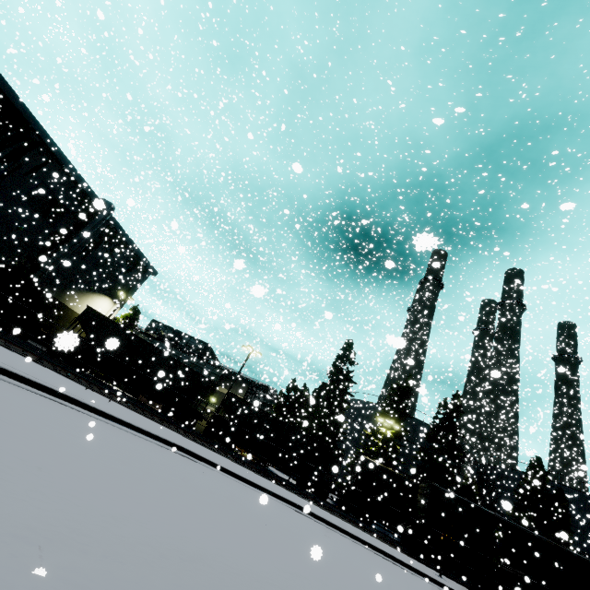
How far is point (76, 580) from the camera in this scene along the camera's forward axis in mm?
2447

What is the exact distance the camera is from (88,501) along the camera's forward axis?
393 centimetres

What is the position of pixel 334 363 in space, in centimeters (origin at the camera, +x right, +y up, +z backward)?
(556, -974, -4184)

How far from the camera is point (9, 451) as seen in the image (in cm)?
414

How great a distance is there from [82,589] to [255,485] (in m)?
13.5

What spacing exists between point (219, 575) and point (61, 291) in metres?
39.1

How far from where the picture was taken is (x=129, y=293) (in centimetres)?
4131

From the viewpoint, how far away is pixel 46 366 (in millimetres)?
16078

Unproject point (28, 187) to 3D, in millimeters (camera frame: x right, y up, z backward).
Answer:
(-24992, 10057, -27625)

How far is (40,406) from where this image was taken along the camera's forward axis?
7.65m

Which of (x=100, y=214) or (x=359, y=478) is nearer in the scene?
(x=359, y=478)

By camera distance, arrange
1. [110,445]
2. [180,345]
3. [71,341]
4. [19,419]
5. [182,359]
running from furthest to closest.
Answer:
[180,345] > [182,359] > [110,445] > [19,419] > [71,341]

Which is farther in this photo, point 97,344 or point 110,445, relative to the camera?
point 97,344

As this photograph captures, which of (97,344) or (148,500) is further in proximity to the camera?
(97,344)

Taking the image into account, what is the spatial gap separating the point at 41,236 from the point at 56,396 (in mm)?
28635

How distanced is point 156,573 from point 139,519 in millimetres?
1361

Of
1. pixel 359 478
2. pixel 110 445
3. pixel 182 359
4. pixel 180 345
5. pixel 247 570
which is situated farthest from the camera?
pixel 180 345

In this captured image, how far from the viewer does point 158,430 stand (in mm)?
13812

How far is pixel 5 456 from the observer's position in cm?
393

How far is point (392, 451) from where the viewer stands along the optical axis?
3422cm

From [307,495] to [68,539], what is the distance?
2295 centimetres

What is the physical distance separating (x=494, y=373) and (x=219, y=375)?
1440 inches

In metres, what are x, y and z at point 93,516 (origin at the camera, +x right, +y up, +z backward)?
(-2.49, -2.74, -3.65)
